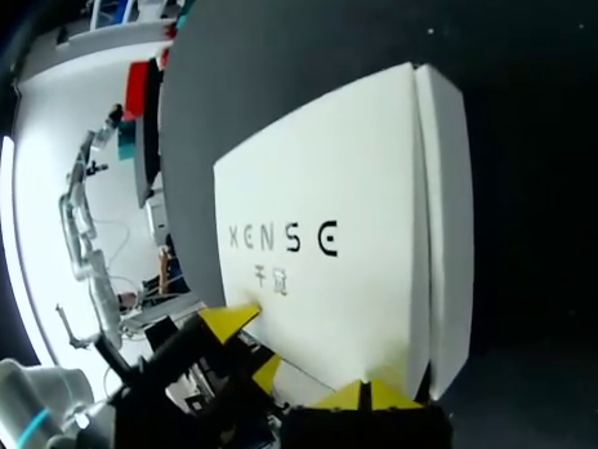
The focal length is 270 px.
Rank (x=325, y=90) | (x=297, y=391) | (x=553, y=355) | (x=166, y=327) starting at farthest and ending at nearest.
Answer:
1. (x=297, y=391)
2. (x=166, y=327)
3. (x=325, y=90)
4. (x=553, y=355)

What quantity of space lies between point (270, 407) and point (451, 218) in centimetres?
17.9

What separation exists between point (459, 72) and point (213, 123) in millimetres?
309

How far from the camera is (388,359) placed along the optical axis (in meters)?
0.088

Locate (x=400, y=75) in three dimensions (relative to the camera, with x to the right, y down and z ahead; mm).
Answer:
(31, -55, 81)

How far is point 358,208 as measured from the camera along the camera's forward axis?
95 mm

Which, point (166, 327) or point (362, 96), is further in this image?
point (166, 327)

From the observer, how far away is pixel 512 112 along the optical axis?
8.2 centimetres

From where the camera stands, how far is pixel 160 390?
125 mm

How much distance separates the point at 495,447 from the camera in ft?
0.312

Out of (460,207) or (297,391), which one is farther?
(297,391)

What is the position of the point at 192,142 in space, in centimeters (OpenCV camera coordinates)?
(-18.4, -14.3, 42.2)

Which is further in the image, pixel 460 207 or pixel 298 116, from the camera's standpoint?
pixel 298 116

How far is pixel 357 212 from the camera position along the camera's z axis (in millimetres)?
96

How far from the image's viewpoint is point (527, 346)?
0.278 feet

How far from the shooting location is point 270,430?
243.5cm

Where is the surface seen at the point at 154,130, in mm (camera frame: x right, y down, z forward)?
(-744, -491, 1164)

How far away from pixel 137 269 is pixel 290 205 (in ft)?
10.552

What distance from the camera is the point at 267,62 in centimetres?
21.8

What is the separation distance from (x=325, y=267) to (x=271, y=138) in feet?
0.252

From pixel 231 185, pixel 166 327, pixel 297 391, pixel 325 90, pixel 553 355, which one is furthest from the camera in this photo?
pixel 297 391

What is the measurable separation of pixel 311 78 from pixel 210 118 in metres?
0.215

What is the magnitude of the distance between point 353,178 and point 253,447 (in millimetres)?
3264
